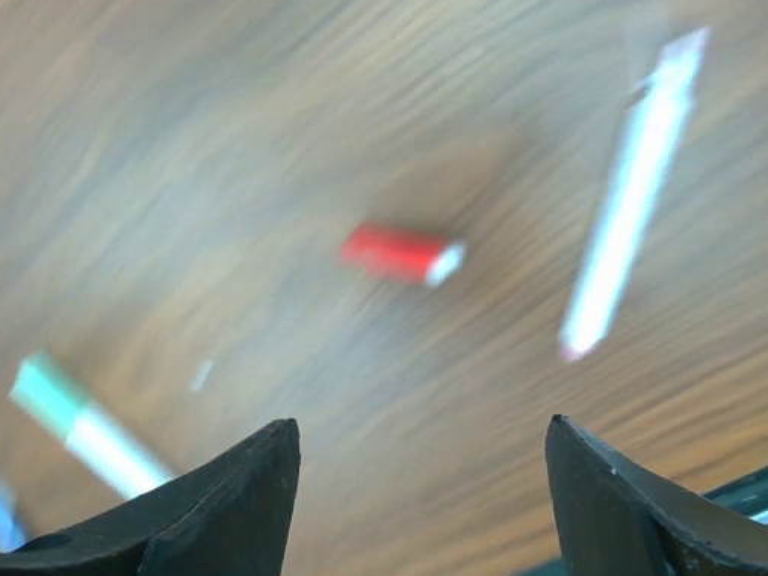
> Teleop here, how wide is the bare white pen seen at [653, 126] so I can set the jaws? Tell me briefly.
Measured across, the bare white pen seen at [653, 126] comes to 1.9 centimeters.
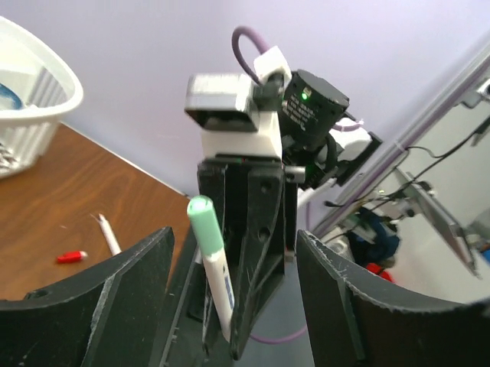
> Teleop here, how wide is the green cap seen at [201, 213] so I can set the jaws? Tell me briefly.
Measured across, the green cap seen at [201, 213] comes to 1.2 centimeters.
